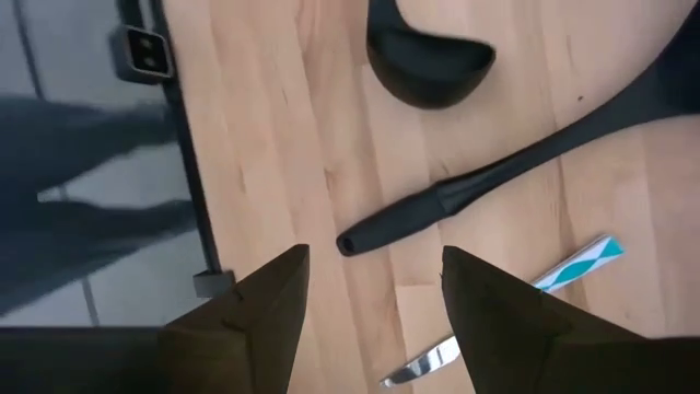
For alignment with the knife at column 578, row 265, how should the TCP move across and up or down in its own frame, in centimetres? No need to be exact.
right 15 centimetres, then down 7 centimetres
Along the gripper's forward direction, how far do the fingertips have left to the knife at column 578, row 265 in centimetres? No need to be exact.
~12 centimetres
